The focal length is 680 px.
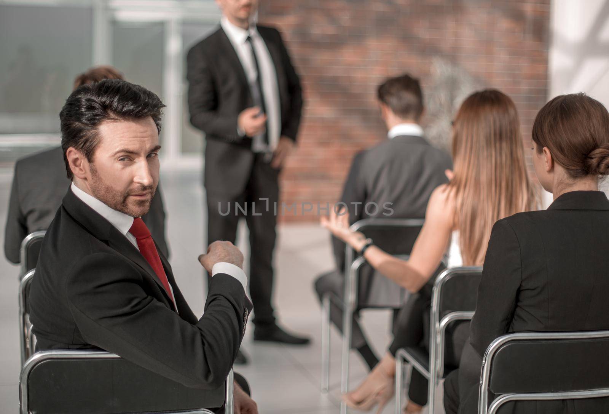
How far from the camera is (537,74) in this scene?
7.09m

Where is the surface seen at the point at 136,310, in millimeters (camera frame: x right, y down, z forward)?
(-286, 177, 1150)

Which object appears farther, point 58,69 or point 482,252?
point 58,69

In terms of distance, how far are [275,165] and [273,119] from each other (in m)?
0.23

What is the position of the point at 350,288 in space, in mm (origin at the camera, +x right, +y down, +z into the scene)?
(180, 315, 2625)

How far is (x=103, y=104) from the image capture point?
125 cm

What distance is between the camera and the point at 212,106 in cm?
328

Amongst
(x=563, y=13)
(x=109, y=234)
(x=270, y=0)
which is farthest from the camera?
(x=270, y=0)

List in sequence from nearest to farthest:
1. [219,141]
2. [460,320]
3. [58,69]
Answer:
[460,320], [219,141], [58,69]

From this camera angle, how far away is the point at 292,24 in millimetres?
6242

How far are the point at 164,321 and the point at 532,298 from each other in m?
0.76

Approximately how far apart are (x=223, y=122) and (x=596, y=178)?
2.03 m

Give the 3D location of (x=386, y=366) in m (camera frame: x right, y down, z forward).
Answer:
(0.31, 0.59, 2.52)

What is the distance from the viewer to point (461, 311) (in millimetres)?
2010

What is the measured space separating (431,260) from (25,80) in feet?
20.9

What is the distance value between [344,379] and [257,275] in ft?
2.67

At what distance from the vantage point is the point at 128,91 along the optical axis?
4.17 feet

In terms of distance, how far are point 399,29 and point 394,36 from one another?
0.08m

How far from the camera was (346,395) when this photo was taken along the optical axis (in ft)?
8.54

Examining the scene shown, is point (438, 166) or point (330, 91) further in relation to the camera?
point (330, 91)

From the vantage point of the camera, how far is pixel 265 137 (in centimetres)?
339

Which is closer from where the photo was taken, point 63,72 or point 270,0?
point 270,0

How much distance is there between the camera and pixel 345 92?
6512 millimetres
